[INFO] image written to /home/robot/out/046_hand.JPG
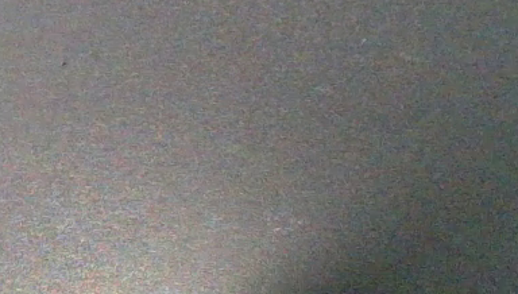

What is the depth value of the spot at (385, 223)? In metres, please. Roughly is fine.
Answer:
0.12 metres
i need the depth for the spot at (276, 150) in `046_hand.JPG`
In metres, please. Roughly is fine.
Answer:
0.12 metres
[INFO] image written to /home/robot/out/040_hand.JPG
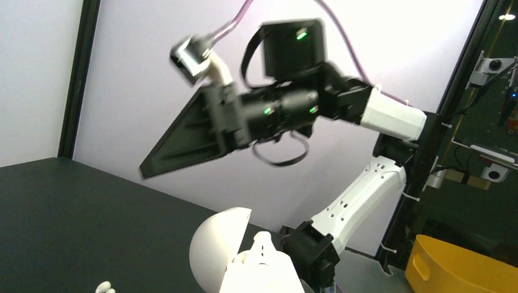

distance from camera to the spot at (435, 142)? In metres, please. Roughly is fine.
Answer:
0.47 metres
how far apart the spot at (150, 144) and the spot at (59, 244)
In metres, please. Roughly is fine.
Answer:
0.37 metres
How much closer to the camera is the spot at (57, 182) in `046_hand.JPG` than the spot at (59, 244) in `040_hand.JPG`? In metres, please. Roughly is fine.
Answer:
0.33 metres
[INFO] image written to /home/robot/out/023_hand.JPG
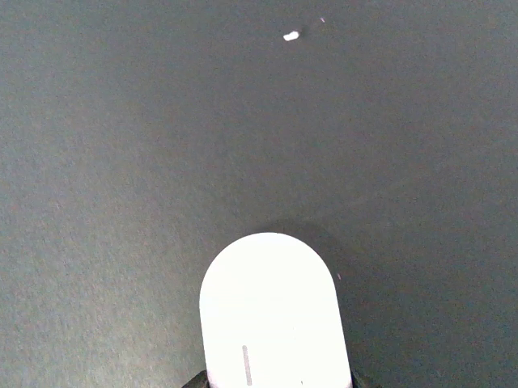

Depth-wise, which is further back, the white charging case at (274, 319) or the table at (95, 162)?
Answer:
the table
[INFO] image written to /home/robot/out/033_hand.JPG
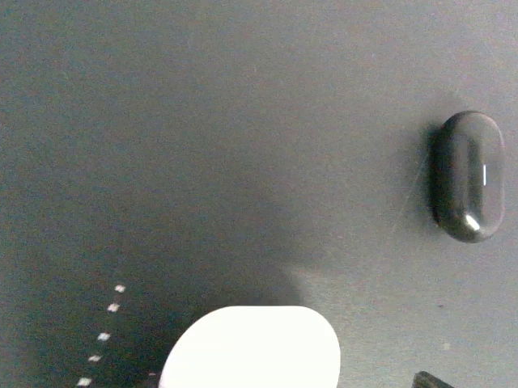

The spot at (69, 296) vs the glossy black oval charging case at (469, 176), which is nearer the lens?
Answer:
the spot at (69, 296)
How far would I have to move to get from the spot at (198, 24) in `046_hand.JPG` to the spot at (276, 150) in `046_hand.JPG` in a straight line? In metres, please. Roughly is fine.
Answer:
0.03 metres
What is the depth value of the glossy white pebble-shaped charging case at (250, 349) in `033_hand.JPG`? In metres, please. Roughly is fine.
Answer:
0.10 metres
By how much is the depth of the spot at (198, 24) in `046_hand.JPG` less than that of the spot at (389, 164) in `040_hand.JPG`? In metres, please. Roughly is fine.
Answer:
0.35 metres
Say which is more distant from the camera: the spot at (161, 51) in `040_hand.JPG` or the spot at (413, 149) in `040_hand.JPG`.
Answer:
the spot at (161, 51) in `040_hand.JPG`
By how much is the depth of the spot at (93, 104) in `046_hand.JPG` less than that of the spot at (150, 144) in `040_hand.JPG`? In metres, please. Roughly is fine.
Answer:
0.66 metres
